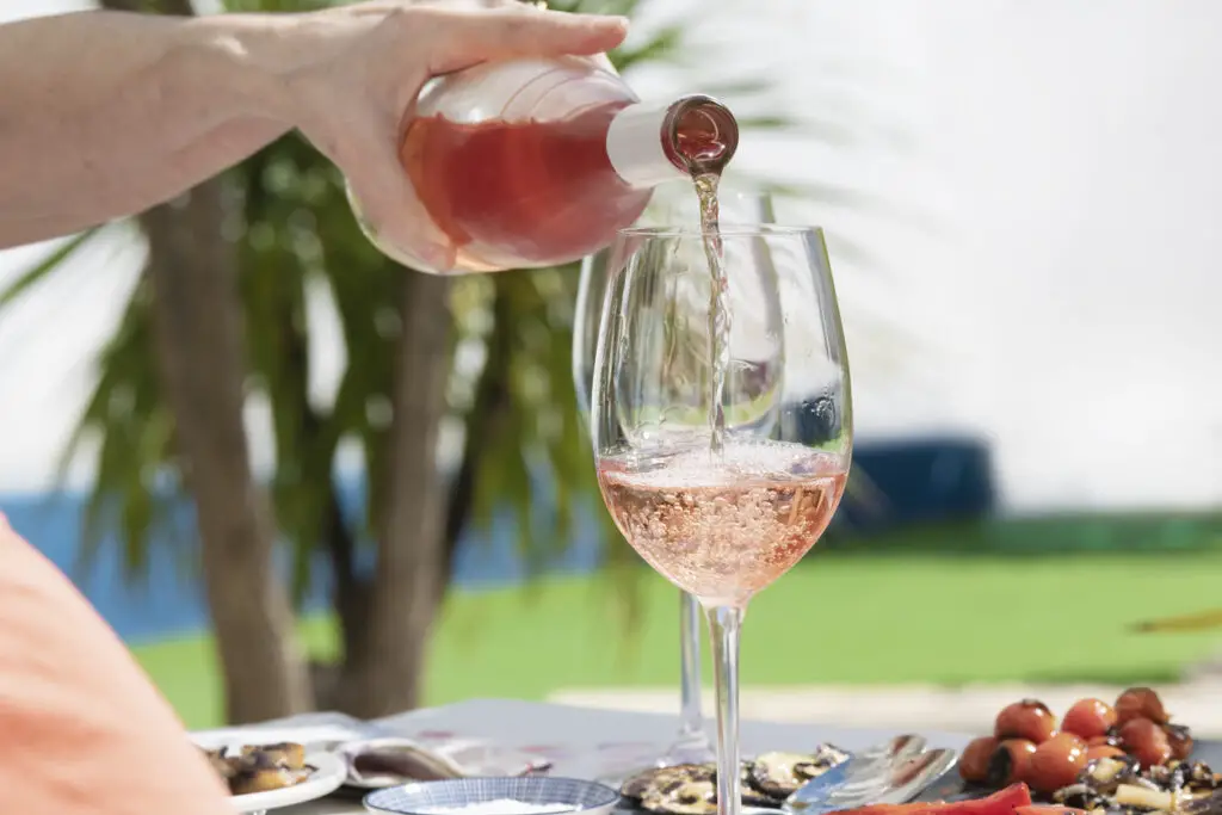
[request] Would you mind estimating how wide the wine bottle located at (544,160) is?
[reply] The wine bottle located at (544,160): about 7.9 centimetres.
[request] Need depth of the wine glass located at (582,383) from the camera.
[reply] That's 102.0 centimetres.
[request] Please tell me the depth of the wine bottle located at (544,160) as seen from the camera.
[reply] About 97.1 centimetres.
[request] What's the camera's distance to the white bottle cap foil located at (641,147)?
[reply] I'd say 91.3 centimetres.
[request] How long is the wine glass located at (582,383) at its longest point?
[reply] 23.9 centimetres or so.
